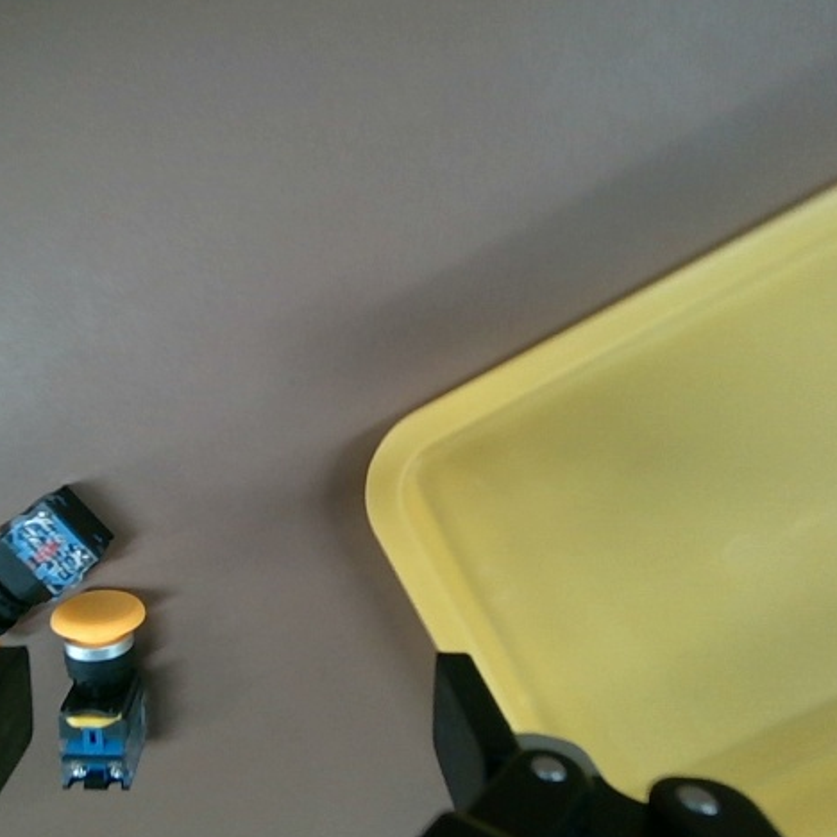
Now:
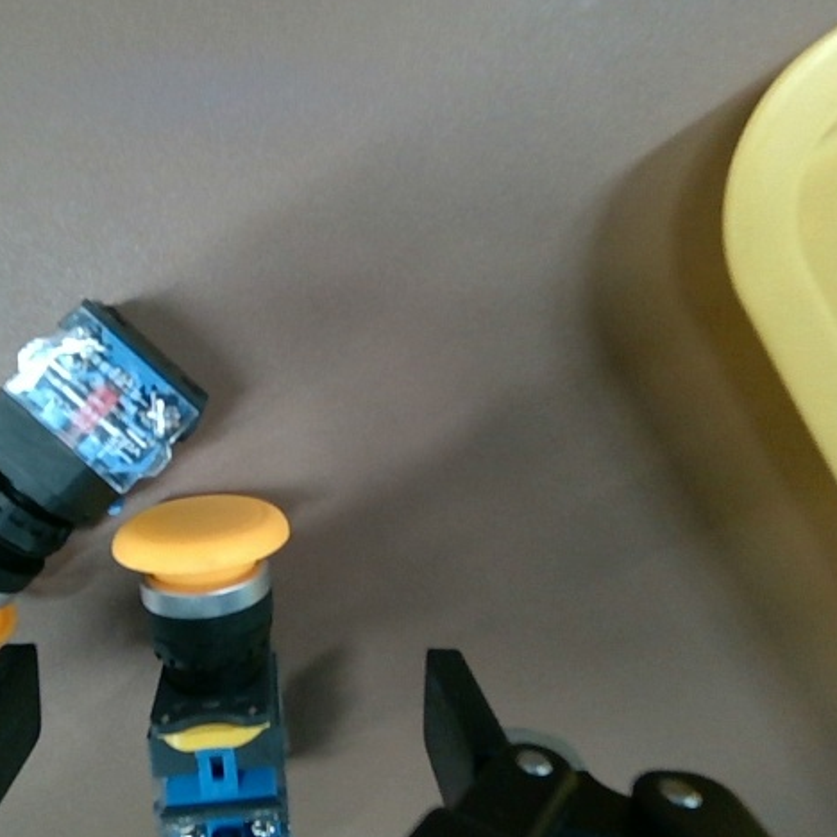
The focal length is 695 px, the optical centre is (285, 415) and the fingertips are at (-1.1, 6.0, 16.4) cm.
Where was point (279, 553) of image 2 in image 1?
[138, 628]
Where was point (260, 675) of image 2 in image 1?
[120, 692]
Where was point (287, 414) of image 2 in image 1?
[158, 548]
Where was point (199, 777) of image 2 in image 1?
[83, 741]
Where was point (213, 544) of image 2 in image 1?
[99, 626]
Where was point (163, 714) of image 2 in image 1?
[67, 707]
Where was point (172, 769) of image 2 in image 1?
[70, 735]
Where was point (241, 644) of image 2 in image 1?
[113, 674]
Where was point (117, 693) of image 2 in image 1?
[51, 690]
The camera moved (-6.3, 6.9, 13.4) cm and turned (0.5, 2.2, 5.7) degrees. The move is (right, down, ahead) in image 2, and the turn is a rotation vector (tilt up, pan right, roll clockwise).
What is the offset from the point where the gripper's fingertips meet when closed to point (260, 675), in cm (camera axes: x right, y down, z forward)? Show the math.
Same point in image 1: (120, 692)
Lens distortion: small
With the camera's turn undone = (120, 692) rotated by (-0.5, -2.2, -5.7) degrees = (120, 718)
Disparity in x = 120 - 260 = -140 px
Pixels from centre = 120 - 285 = -165 px
Depth = (focal length · move right - pixels from centre · move ahead) / disparity = (695 · (-6.3) - (-165) · 13.4) / (-140) = (-4378.5 - (-2211)) / (-140) = -2167.5 / (-140) = 15.5 cm
Right of the camera = (x - centre x) · depth / focal length = (260 - 285) · 15.5 / 695 = -0.6 cm
Down from the camera = (y - centre y) · depth / focal length = (675 - 415) · 15.5 / 695 = 5.8 cm
Offset = (right, down, depth) - fingertips = (-0.6, 5.8, 15.5) - (-1.1, 6.0, 16.4) = (0.5, -0.2, -0.9) cm
Would the fingertips close on that exact spot? yes
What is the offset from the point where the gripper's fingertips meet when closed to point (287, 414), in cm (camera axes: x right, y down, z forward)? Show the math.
Same point in image 1: (158, 548)
Lens distortion: small
With the camera's turn undone = (158, 548) rotated by (-0.5, -2.2, -5.7) degrees = (144, 569)
Disparity in y = 569 - 414 = 155 px
Pixels from centre = 569 - 415 = 154 px
Depth = (focal length · move down - pixels from centre · move ahead) / disparity = (695 · 6.9 - 154 · 13.4) / 155 = (4795.5 - 2063.6) / 155 = 2731.9 / 155 = 17.6 cm
Right of the camera = (x - centre x) · depth / focal length = (287 - 285) · 17.6 / 695 = 0.1 cm
Down from the camera = (y - centre y) · depth / focal length = (414 - 415) · 17.6 / 695 = 0.0 cm
Offset = (right, down, depth) - fingertips = (0.1, 0.0, 17.6) - (-1.1, 6.0, 16.4) = (1.2, -6.0, 1.2) cm
Would the fingertips close on that exact spot? no
